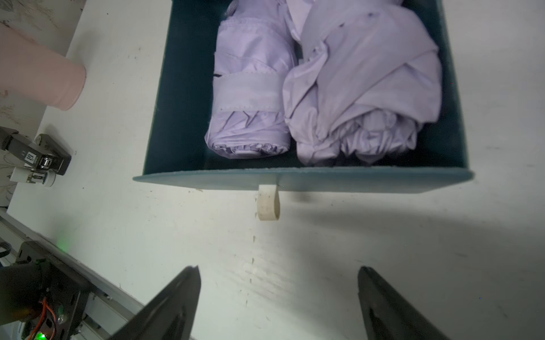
Operator: Give me the range from the camera to the surface at x=390, y=204.
Robot: 125 millimeters from the camera.
Operator: Give me the depth of the surface at x=318, y=239.
Robot: Roughly 138 millimeters.
Operator: Is the camera more than 320 millimeters away from the surface at x=129, y=231?
Robot: no
